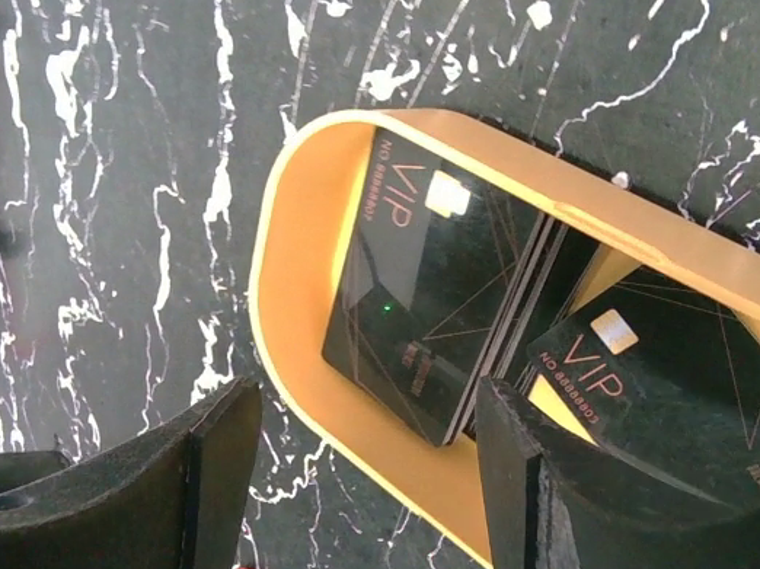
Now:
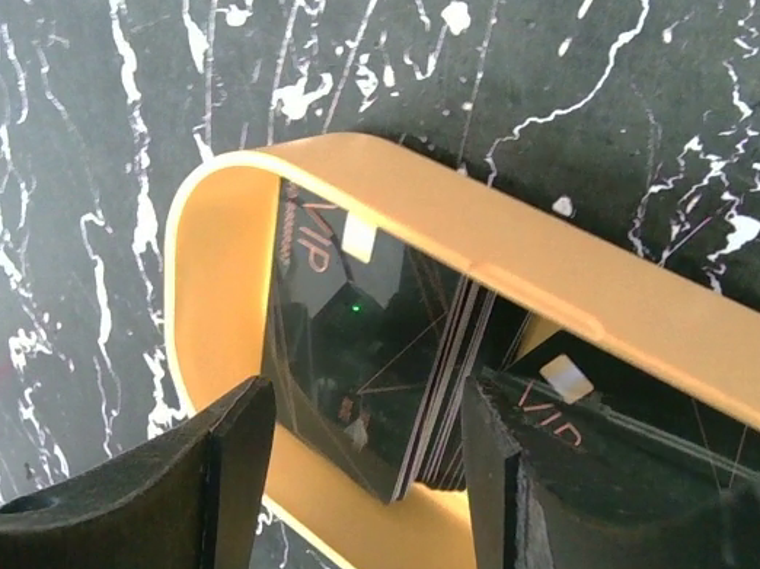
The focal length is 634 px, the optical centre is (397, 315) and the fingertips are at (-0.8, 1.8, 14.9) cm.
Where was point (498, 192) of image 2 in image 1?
[567, 163]
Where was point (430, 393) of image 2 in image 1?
[491, 338]
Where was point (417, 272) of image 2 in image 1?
[493, 225]
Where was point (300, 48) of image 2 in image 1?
[393, 37]
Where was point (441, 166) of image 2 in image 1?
[516, 139]
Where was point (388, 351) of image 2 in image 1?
[455, 300]
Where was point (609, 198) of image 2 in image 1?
[662, 173]
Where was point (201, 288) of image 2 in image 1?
[286, 243]
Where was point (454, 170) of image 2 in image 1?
[528, 144]
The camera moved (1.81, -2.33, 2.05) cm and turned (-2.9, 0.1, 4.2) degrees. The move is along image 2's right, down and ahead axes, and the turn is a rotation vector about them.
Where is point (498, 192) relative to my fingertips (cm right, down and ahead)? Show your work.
In image 1: (567, 163)
Lens distortion: small
Corrected for the turn = (567, 163) rotated by (2.9, -0.1, -4.2) degrees = (555, 116)
Shift in y = 116 - 192 = -76 px
Pixels from centre = 116 - 315 = -199 px
Depth = (focal length * move down - pixels from centre * move ahead) / shift = (634 * (-2.33) - (-199) * 2.05) / (-76) = (-1477.22 - (-407.95)) / (-76) = -1069.27 / (-76) = 14.1 cm
Right of the camera = (x - centre x) * depth / focal length = (498 - 397) * 14.1 / 634 = 2.2 cm
Down from the camera = (y - centre y) * depth / focal length = (192 - 315) * 14.1 / 634 = -2.7 cm
From the fingertips = (right, down, depth) - fingertips = (2.2, -2.7, 14.1) - (-0.8, 1.8, 14.9) = (3.0, -4.5, -0.8) cm
Between the fingers? no
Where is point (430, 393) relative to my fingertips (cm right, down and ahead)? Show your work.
In image 1: (491, 338)
Lens distortion: small
Corrected for the turn = (491, 338) rotated by (2.9, -0.1, -4.2) degrees = (490, 299)
Shift in y = 299 - 393 = -94 px
Pixels from centre = 299 - 315 = -16 px
Depth = (focal length * move down - pixels from centre * move ahead) / shift = (634 * (-2.33) - (-16) * 2.05) / (-94) = (-1477.22 - (-32.8)) / (-94) = -1444.42 / (-94) = 15.4 cm
Right of the camera = (x - centre x) * depth / focal length = (430 - 397) * 15.4 / 634 = 0.8 cm
Down from the camera = (y - centre y) * depth / focal length = (393 - 315) * 15.4 / 634 = 1.9 cm
From the fingertips = (right, down, depth) - fingertips = (0.8, 1.9, 15.4) - (-0.8, 1.8, 14.9) = (1.6, 0.1, 0.5) cm
Between the fingers? yes
